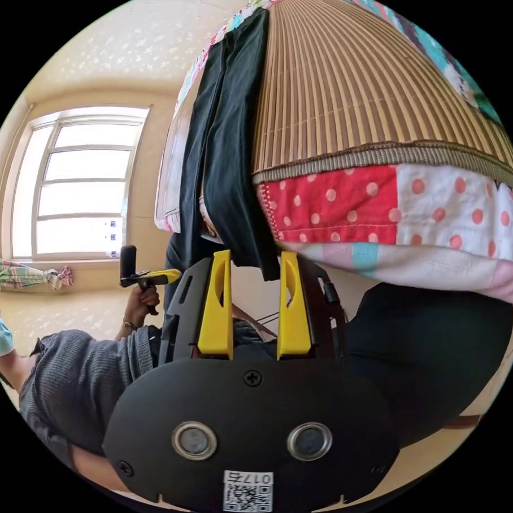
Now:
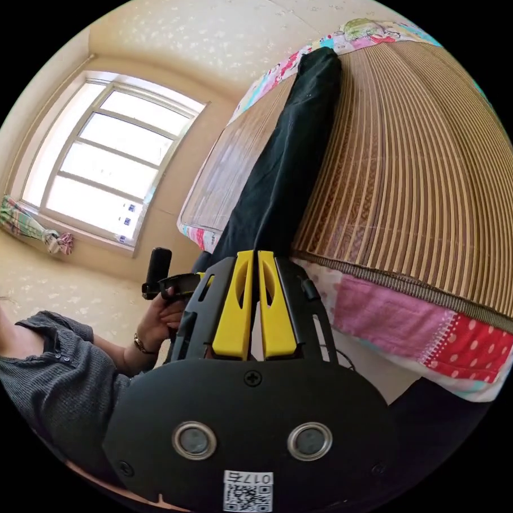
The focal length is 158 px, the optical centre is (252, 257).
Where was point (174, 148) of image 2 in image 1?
[133, 157]
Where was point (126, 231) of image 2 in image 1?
[115, 245]
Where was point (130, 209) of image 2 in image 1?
[112, 225]
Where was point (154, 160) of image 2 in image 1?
[119, 175]
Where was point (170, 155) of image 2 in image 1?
[132, 164]
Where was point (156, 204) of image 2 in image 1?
[133, 213]
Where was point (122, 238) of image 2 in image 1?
[113, 253]
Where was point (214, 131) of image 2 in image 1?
[165, 129]
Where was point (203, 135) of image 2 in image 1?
[155, 136]
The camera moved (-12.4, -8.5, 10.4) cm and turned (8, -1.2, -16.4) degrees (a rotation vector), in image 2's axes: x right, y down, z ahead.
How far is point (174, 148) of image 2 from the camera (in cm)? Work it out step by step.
Same point in image 1: (133, 157)
Lens distortion: too large to triangulate
Depth by eye ≈ 130.2 cm
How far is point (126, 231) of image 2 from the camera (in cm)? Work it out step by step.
Same point in image 1: (115, 245)
Lens distortion: too large to triangulate
Depth by eye ≈ 132.0 cm
